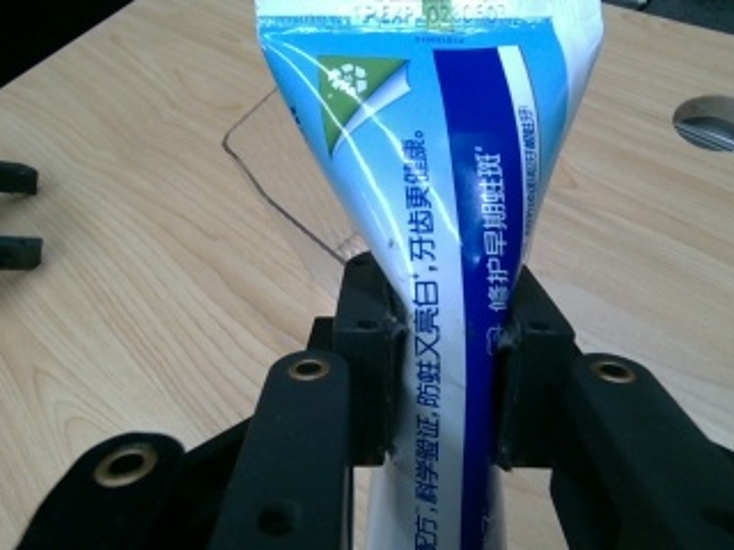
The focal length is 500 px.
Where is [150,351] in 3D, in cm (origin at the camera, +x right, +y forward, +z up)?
(-12.4, 29.3, -4.4)

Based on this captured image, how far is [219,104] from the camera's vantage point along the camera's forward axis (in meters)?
0.406

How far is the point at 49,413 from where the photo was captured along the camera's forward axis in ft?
0.938

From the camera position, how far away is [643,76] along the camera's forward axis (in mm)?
323

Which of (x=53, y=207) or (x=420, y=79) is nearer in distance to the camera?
(x=420, y=79)

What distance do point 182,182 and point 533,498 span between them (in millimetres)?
304

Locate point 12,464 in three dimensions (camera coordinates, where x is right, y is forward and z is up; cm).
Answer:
(-18.9, 27.4, -10.1)

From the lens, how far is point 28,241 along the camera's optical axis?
13.11 inches

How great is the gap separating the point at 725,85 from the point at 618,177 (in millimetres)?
105

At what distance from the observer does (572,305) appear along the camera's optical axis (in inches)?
9.85

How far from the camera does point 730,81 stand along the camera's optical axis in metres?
0.305

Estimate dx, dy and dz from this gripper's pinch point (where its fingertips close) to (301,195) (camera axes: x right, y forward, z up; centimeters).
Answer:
(-4.7, 14.3, 4.7)

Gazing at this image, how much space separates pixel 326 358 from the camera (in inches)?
2.89

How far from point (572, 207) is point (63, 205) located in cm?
35.9

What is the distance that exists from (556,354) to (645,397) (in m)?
0.013

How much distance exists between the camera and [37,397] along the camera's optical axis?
0.293 meters

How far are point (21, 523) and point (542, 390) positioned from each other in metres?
0.288

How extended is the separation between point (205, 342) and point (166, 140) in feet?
0.624

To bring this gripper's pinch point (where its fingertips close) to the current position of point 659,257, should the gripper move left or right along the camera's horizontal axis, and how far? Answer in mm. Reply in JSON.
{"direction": "right", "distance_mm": 139}

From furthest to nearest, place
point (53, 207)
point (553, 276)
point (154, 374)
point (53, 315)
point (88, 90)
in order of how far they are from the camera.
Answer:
point (88, 90)
point (53, 207)
point (53, 315)
point (154, 374)
point (553, 276)

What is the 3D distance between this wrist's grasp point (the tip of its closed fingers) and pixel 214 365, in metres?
0.198

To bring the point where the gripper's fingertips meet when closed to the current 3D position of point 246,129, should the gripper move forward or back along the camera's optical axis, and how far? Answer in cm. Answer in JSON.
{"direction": "forward", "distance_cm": 10.2}

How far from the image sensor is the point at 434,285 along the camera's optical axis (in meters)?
0.077

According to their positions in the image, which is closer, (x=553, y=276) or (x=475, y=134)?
(x=475, y=134)

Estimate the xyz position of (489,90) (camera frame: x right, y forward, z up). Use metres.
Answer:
(0.019, 0.075, 0.028)

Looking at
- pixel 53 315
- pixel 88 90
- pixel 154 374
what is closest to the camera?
pixel 154 374

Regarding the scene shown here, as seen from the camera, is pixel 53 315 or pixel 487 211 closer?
pixel 487 211
